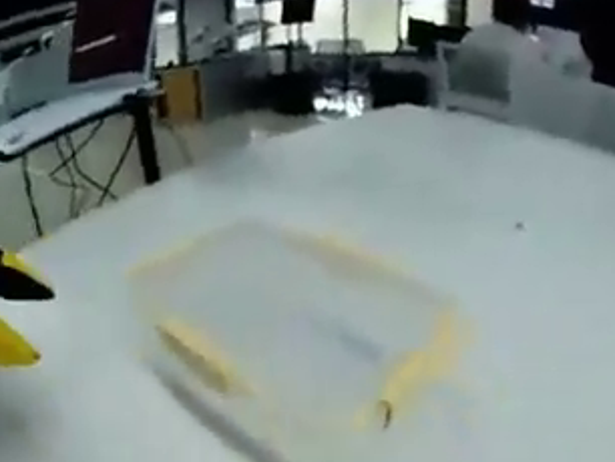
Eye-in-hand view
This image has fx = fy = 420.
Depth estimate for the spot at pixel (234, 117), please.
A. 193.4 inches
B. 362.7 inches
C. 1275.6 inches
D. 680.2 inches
A.
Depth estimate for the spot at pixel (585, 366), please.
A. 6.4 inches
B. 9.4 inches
B.
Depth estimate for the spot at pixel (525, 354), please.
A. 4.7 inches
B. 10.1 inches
B.
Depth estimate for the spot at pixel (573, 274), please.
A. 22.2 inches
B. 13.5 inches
B.
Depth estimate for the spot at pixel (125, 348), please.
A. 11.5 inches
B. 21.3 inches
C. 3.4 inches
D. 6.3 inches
A.
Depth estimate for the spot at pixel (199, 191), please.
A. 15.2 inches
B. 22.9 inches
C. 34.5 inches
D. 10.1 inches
B.
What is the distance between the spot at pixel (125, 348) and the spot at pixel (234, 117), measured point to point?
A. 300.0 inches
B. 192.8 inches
B.
